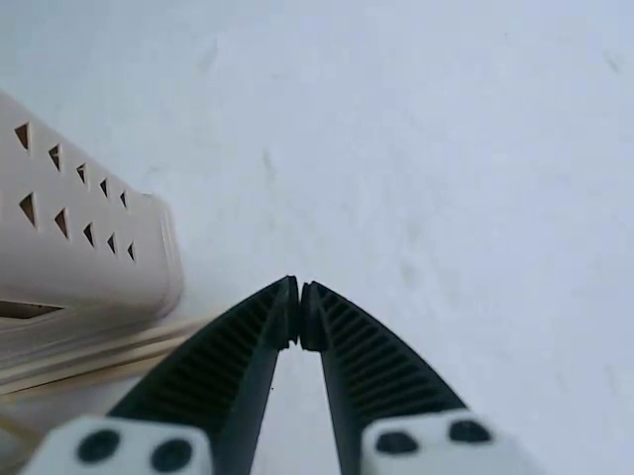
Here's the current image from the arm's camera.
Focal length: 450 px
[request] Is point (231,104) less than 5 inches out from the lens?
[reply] No
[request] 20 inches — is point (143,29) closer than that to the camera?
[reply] Yes
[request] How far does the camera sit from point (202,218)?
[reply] Around 10.4 inches
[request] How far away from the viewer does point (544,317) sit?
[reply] Around 9.1 inches
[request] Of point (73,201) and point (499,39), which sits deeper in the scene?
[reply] Point (499,39)
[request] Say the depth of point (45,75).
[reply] Around 12.1 inches
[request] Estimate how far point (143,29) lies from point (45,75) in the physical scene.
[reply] Around 2.9 inches
